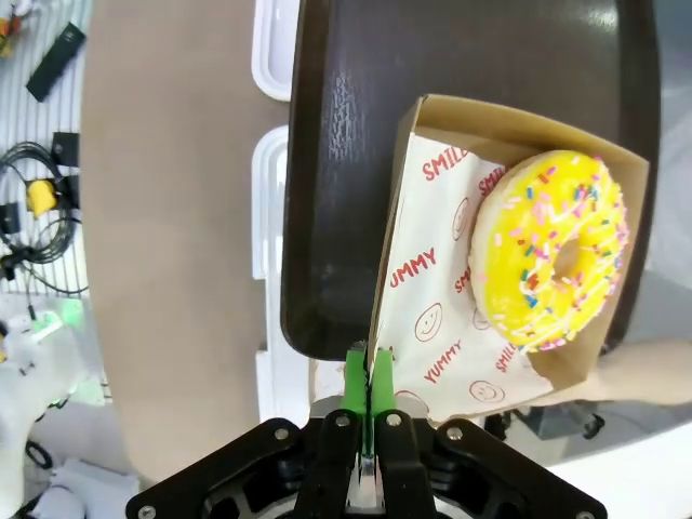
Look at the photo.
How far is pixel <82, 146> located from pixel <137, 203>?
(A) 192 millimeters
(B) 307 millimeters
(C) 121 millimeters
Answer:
C
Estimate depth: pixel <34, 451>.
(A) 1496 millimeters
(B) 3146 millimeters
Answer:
A
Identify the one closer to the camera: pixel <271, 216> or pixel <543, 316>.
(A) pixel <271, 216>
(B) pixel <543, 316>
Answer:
B
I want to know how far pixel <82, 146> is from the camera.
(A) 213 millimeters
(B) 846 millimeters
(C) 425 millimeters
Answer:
C
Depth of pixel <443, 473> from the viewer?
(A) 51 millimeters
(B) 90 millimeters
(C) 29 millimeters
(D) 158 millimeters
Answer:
B
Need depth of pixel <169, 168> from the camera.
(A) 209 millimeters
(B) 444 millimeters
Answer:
B
